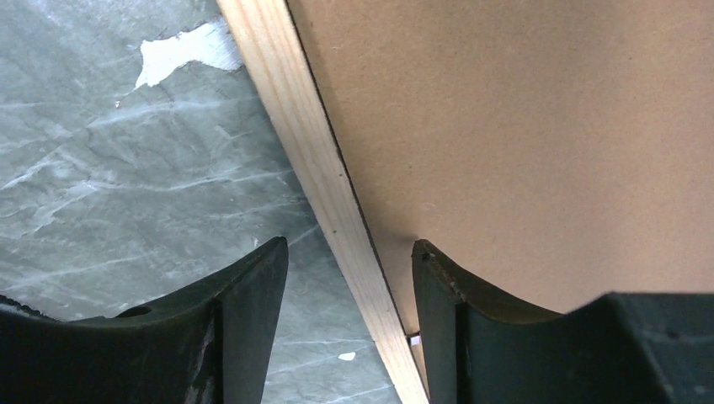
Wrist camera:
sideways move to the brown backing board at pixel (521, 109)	2.4 inches to the right
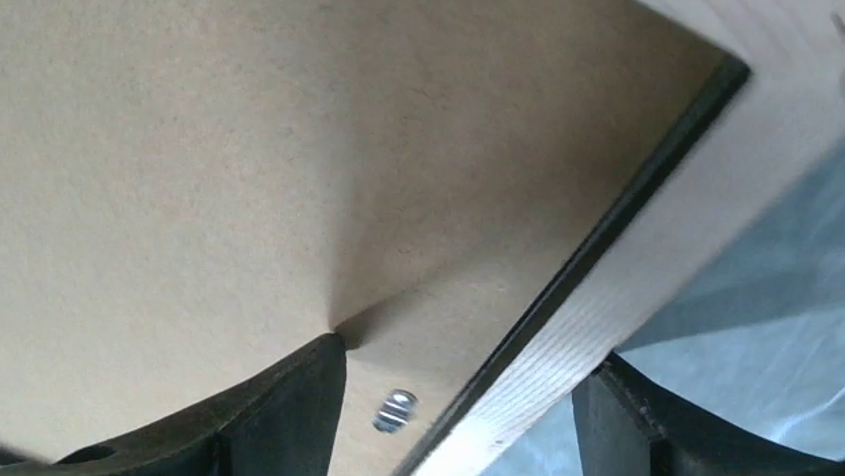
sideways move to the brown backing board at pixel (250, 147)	1.6 inches to the left
